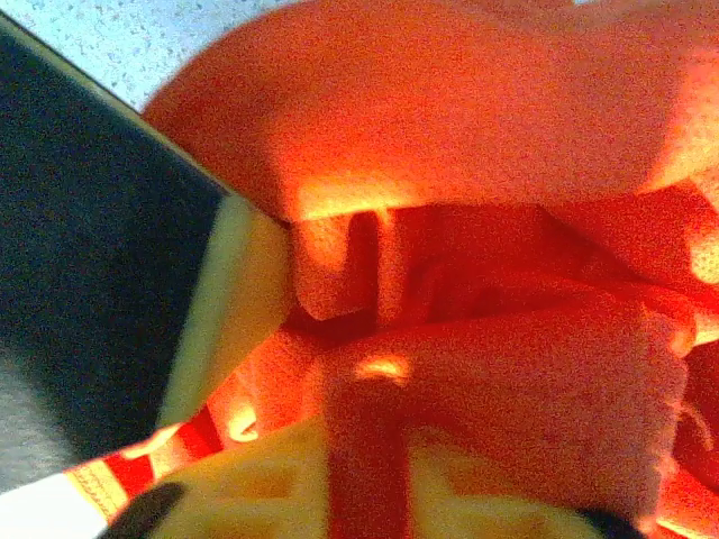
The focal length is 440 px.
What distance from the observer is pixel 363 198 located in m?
0.07

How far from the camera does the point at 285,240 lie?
0.237ft

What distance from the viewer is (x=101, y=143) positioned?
0.04 m

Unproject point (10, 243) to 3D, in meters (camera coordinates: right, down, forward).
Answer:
(-0.033, -0.003, 0.041)

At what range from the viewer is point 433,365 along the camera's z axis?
68 millimetres

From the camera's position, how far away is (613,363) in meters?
0.06

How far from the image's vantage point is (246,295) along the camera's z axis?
0.204 feet

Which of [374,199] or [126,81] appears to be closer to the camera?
[374,199]

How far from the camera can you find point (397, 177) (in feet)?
0.21

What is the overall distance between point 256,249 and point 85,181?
2.2 cm

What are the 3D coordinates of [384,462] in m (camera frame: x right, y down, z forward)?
(0.004, 0.030, 0.071)

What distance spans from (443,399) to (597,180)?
0.04m

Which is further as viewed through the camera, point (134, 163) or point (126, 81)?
point (126, 81)

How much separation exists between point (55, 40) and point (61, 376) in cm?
24.2

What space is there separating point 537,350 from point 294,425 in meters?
0.05

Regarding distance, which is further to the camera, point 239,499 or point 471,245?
point 471,245

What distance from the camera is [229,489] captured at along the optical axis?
6.3 cm

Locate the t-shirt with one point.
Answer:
[449, 146]
